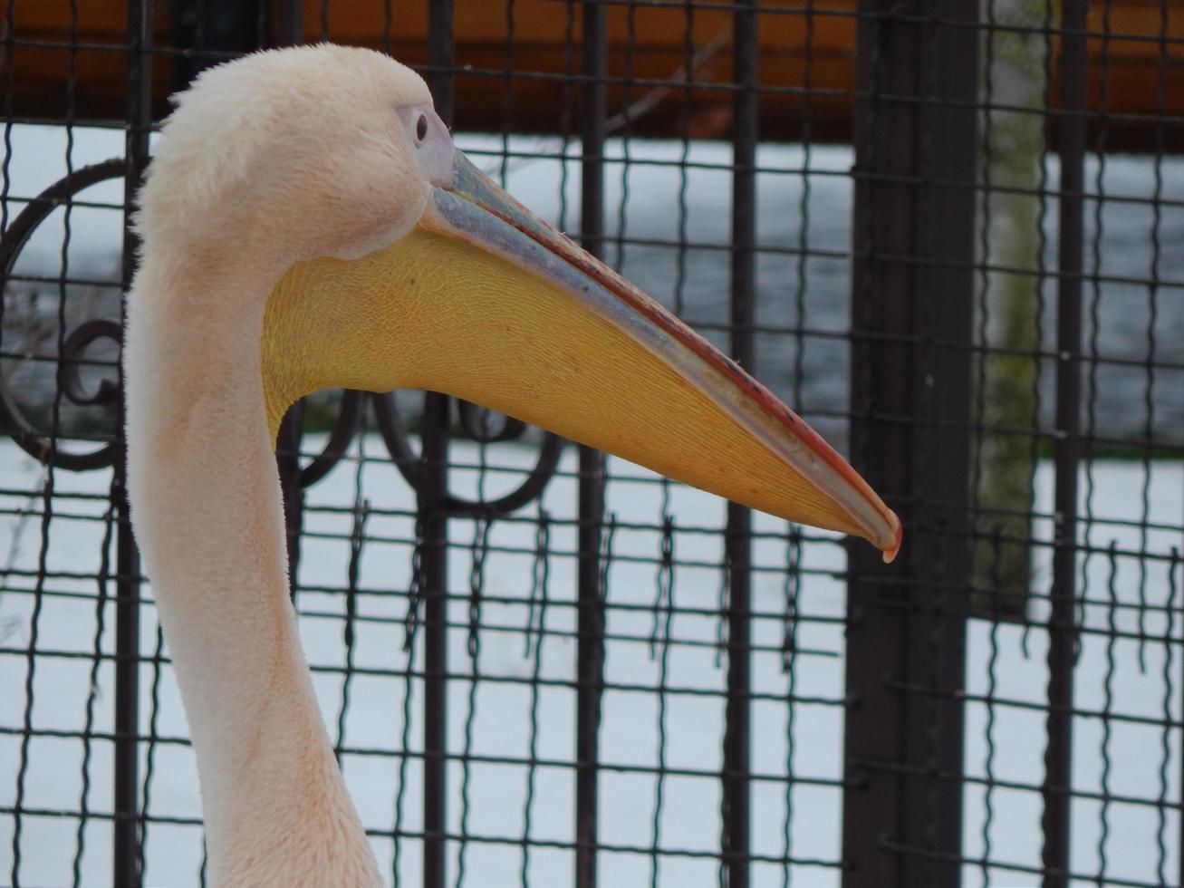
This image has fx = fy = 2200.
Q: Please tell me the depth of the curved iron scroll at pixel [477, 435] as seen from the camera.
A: Approximately 158.4 cm.
